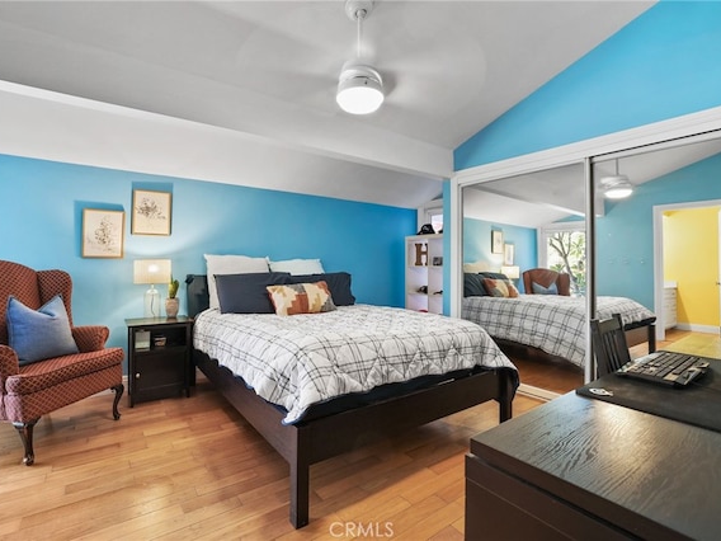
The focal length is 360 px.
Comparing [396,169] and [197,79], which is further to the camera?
[396,169]

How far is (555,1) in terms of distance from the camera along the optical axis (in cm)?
218

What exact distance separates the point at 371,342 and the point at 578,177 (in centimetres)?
223

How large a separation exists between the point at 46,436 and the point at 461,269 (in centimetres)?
358

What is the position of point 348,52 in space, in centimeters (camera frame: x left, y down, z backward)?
(8, -138, -229)

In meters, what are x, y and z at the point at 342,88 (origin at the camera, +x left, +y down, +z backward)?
(0.11, -1.08, -2.14)

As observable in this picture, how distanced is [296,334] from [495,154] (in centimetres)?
257

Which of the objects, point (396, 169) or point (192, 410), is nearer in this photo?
point (192, 410)

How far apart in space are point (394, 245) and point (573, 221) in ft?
8.47

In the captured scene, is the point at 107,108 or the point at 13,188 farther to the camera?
the point at 13,188

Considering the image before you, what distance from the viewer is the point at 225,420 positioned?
2614 mm

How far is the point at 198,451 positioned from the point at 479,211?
10.4 feet

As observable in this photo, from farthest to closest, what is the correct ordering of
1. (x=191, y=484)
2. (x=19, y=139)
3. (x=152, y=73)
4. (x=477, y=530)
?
(x=19, y=139) → (x=152, y=73) → (x=191, y=484) → (x=477, y=530)

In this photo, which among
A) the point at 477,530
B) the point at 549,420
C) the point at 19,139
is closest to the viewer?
the point at 477,530

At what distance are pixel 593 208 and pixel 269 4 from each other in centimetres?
264

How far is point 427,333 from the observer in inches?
86.1

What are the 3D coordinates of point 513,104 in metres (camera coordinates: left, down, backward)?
(-1.31, -1.43, -3.19)

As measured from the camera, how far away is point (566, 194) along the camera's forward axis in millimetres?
3034

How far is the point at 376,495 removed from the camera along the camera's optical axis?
180cm

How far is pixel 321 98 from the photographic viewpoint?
2.71 meters

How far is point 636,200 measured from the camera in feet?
8.88

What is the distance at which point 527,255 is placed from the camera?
337 centimetres

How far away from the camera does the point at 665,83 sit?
7.95ft
